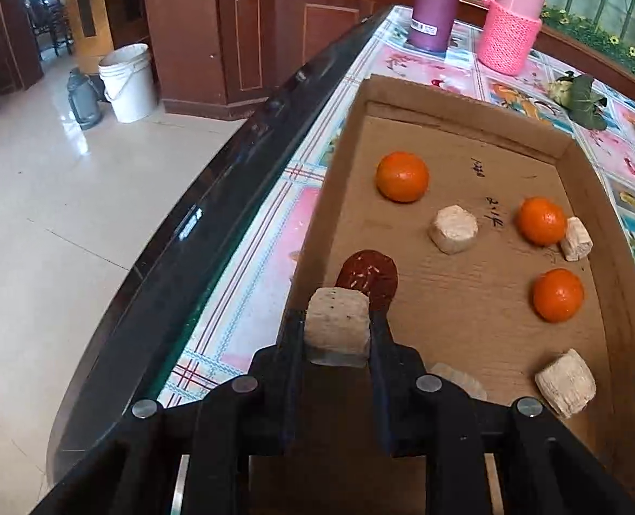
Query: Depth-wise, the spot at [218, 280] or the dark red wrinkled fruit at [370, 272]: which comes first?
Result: the dark red wrinkled fruit at [370, 272]
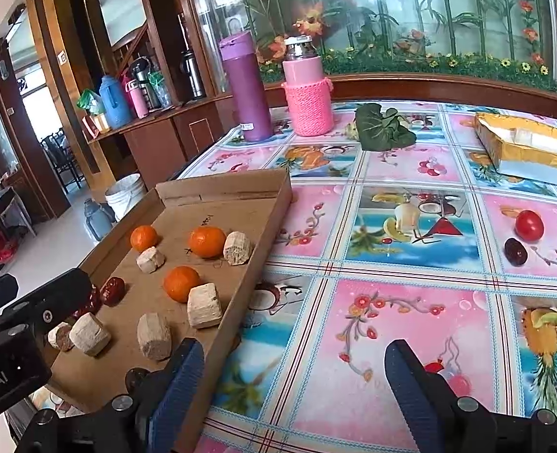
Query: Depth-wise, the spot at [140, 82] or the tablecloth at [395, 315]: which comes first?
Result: the tablecloth at [395, 315]
